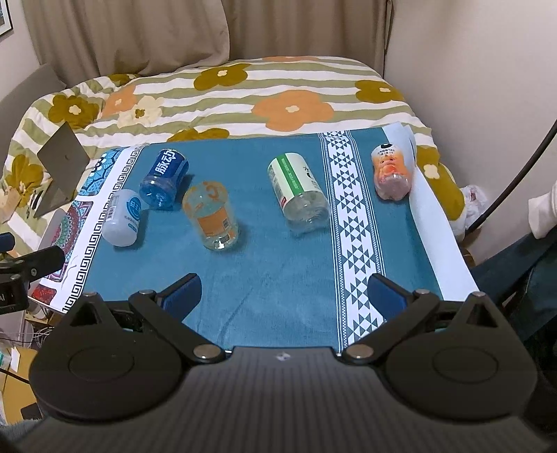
What's the length of the vector from the teal towel-like cloth at x=279, y=272 to the spot at x=121, y=161 in m? Answer: ~0.435 metres
distance from camera to the spot at x=121, y=161 in m? Answer: It's about 0.493 metres away.
Compute the depth of the teal towel-like cloth at x=279, y=272 in camera coordinates. In m, please. Answer: Approximately 0.333 metres.
Distance, the spot at x=115, y=209 to the spot at x=89, y=246 in m? Answer: About 0.113 metres apart.
Compared with the spot at x=436, y=116, is the spot at x=115, y=209 farther from the camera? Answer: no
